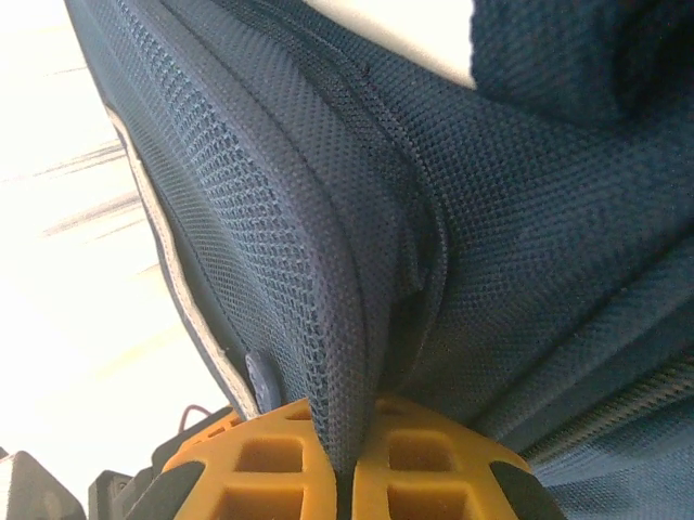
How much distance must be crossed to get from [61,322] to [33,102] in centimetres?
28.4

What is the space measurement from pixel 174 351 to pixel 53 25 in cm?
48.1

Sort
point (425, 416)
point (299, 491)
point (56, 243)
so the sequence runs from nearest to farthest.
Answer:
point (299, 491) < point (425, 416) < point (56, 243)

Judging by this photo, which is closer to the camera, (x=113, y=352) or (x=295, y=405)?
(x=295, y=405)

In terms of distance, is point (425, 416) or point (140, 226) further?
point (140, 226)

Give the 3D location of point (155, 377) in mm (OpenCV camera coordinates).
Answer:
(-311, 198, 699)

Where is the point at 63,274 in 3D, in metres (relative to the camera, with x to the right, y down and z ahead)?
(-0.374, 0.023, 0.564)

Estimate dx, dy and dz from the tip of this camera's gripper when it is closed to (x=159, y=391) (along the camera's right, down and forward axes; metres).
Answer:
(-0.309, 0.191, 0.617)

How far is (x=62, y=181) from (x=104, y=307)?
0.185 meters

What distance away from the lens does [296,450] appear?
0.070 meters

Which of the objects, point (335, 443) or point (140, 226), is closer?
point (335, 443)

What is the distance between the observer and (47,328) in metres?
0.570

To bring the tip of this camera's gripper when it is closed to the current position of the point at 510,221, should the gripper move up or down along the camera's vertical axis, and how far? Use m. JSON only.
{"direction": "up", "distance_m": 0.040}

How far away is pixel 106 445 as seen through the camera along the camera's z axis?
0.674 meters

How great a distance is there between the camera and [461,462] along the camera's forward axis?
6.3 cm

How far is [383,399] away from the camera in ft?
0.282

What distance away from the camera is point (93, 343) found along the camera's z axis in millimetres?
617

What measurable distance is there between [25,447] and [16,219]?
0.326 meters

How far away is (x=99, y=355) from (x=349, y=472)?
0.678 meters

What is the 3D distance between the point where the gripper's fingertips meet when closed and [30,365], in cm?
64.6

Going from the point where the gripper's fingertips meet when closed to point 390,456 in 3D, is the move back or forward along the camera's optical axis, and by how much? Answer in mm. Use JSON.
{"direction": "back", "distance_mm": 20}

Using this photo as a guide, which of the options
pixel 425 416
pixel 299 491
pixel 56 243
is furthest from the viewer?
pixel 56 243

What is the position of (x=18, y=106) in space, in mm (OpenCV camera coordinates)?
(-377, -175, 490)

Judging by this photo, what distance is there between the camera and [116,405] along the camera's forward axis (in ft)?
2.187

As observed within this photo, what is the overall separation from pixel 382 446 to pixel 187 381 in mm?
750

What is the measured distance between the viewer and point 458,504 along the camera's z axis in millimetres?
60

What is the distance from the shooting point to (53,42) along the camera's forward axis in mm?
494
